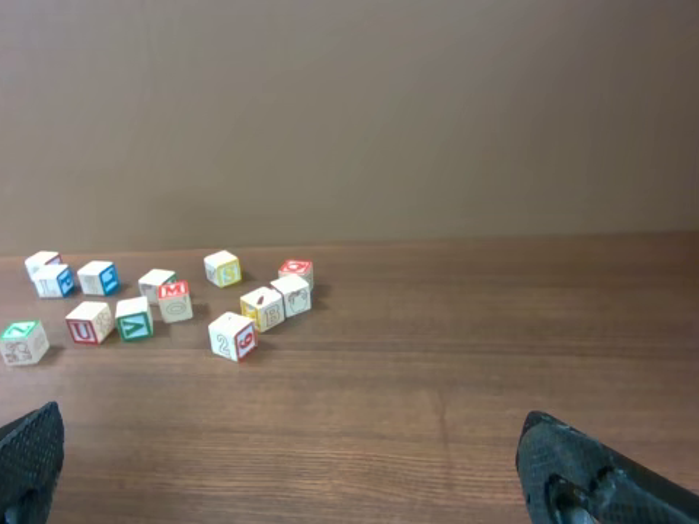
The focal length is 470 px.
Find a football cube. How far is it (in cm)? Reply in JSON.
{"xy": [22, 341], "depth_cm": 43.3}
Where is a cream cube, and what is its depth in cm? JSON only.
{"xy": [232, 329], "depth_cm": 41.5}
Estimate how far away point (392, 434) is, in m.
0.330
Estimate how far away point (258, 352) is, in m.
0.429
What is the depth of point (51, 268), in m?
0.564
